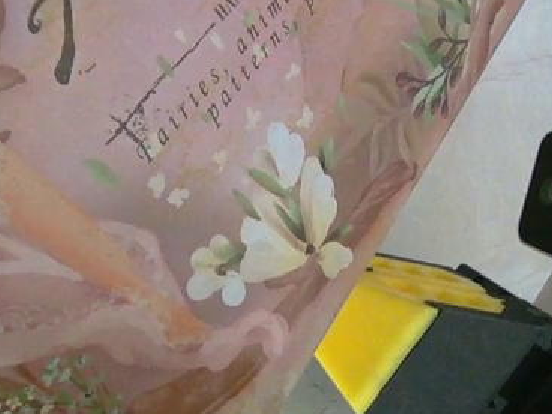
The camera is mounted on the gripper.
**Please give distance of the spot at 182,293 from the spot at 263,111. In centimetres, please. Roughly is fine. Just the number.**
3

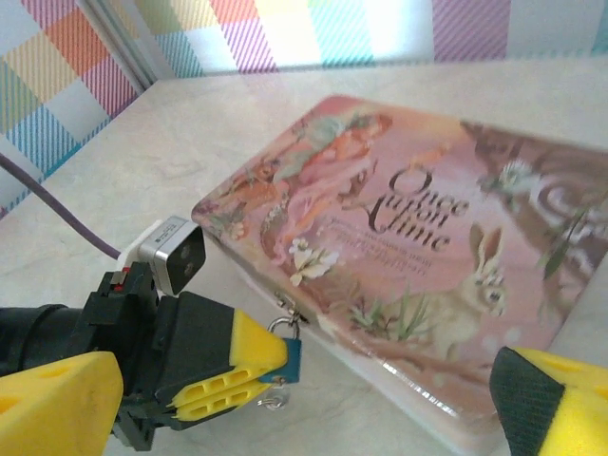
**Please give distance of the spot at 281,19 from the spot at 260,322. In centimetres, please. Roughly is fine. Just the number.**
48

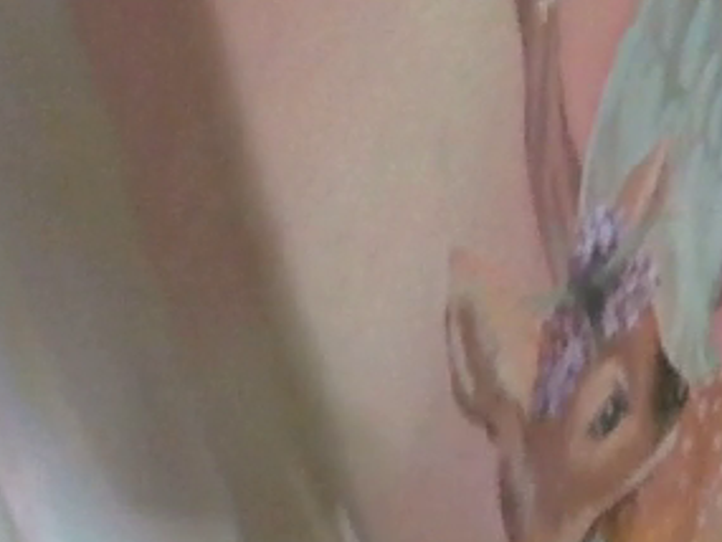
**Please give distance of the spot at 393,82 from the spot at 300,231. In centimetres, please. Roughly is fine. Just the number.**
1

